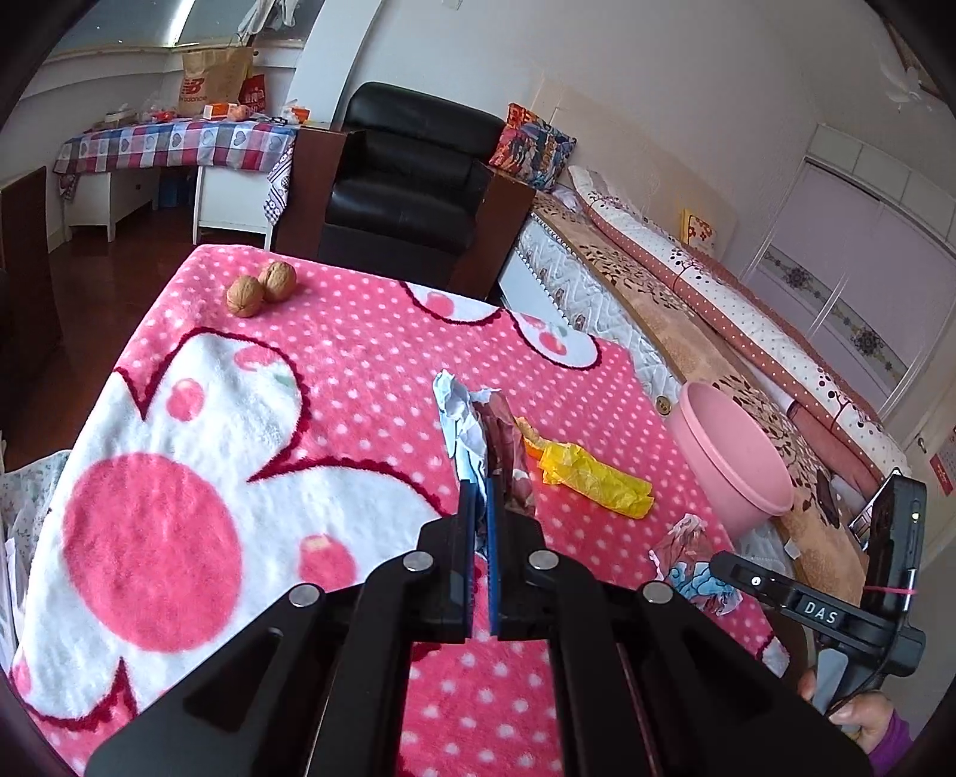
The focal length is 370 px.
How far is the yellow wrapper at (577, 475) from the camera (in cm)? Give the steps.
True span ≈ 2.7 cm
Endpoints: (571, 488), (588, 453)
Span in the image = √((588 - 571)² + (488 - 453)²) = 39 px
Depth = focal length · true span / span in the image = 370 · 2.7 / 39 = 25.6 cm
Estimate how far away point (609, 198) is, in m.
1.37
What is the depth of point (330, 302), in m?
0.31
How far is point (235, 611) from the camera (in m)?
0.12
